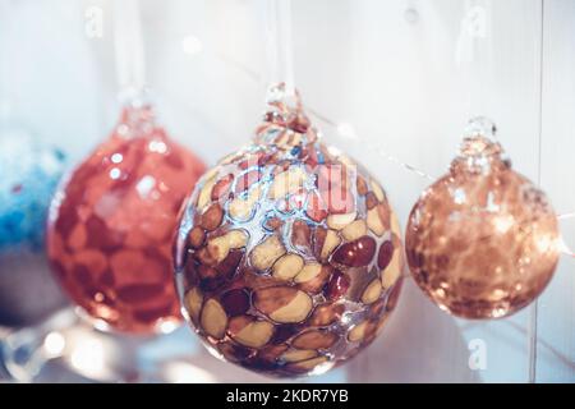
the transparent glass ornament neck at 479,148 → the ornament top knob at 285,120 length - 7 centimeters
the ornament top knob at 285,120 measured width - 2 centimeters
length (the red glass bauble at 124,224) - 9 centimeters
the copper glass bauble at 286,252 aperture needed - 8 centimeters
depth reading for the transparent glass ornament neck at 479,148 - 41 centimeters
